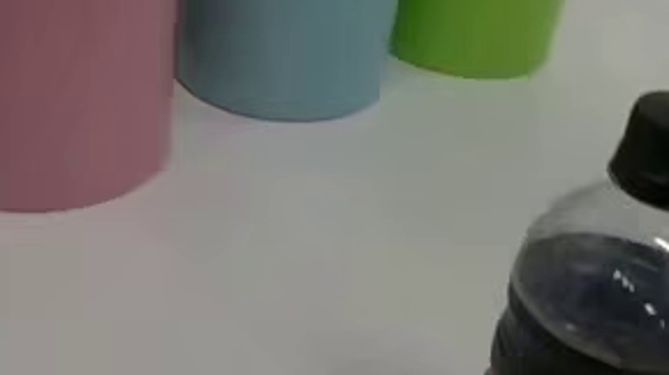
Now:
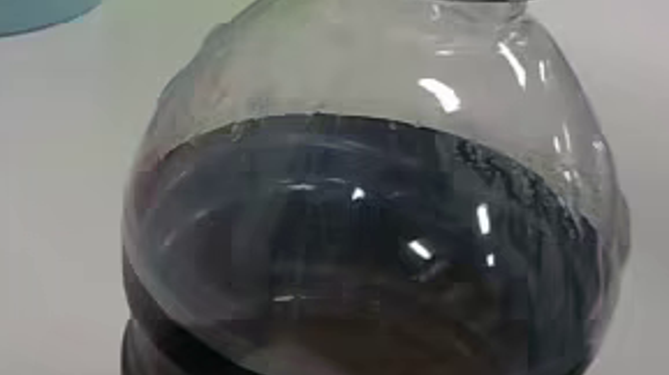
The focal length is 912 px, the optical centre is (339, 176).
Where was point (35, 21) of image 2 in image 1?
[341, 112]
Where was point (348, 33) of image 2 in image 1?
[629, 218]
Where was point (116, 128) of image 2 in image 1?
[405, 199]
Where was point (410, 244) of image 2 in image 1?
[646, 306]
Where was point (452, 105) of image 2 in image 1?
out of view
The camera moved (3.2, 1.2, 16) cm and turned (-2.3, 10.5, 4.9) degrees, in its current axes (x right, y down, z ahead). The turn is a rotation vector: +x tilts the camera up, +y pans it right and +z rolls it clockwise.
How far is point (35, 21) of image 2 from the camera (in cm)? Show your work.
Match in image 1: (341, 112)
Lens distortion: small
Without the rotation = (341, 112) rotated by (2.3, -10.5, -4.9) degrees = (165, 81)
Shift in x = 165 - 35 = 130 px
Pixels from centre = 165 - 339 = -174 px
Depth = (focal length * move right - pixels from centre * move ahead) / shift = (912 * 3.2 - (-174) * 16) / 130 = (2918.4 - (-2784)) / 130 = 5702.4 / 130 = 43.9 cm
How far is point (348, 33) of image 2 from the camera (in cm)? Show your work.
Match in image 1: (629, 218)
Lens distortion: small
Without the rotation = (629, 218) rotated by (2.3, -10.5, -4.9) degrees = (454, 163)
Shift in y = 163 - 33 = 130 px
Pixels from centre = 163 - 176 = -13 px
Depth = (focal length * move down - pixels from centre * move ahead) / shift = (912 * 1.2 - (-13) * 16) / 130 = (1094.4 - (-208)) / 130 = 1302.4 / 130 = 10.0 cm
